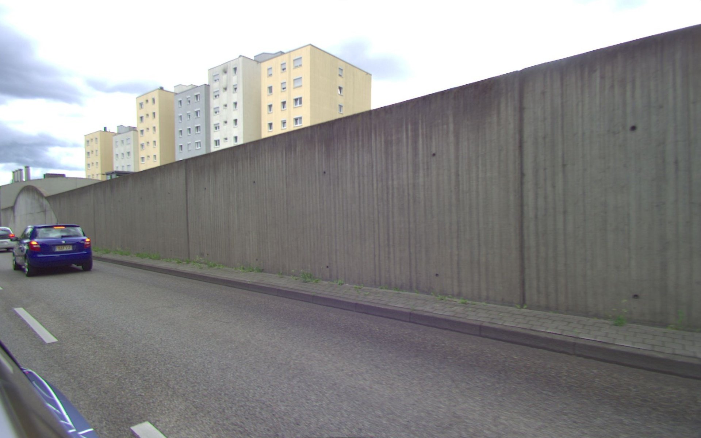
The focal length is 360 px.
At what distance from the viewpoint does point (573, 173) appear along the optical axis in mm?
4667

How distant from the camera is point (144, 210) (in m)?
14.2

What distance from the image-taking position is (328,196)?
7560 millimetres

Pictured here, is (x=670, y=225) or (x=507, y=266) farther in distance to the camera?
(x=507, y=266)

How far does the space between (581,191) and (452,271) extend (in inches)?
82.7

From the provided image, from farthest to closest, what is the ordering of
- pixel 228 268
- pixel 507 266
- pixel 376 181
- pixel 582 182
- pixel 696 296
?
pixel 228 268, pixel 376 181, pixel 507 266, pixel 582 182, pixel 696 296

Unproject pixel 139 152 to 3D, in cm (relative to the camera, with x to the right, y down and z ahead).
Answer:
(-4157, -1283, 7369)

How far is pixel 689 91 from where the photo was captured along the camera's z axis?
3933 mm

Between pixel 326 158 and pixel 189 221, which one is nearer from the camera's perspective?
pixel 326 158

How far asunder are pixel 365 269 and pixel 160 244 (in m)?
9.45

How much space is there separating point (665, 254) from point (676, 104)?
1.62 m

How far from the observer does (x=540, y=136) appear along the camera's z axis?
4907 mm

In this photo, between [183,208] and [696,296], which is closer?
[696,296]

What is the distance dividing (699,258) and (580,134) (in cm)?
181

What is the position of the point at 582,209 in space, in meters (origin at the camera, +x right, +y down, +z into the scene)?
(3.05, -0.10, 4.68)

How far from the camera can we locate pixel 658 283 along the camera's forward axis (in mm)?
4188

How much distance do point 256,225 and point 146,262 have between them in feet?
18.1

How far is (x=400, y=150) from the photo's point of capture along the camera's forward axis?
6419 mm

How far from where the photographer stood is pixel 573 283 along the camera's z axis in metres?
4.76

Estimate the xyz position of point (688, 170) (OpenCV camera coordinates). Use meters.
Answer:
(3.75, -0.50, 3.98)

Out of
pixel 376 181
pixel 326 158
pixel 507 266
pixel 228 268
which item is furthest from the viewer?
pixel 228 268

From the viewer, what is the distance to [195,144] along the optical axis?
63525 mm

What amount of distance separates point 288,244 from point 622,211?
6.23 meters
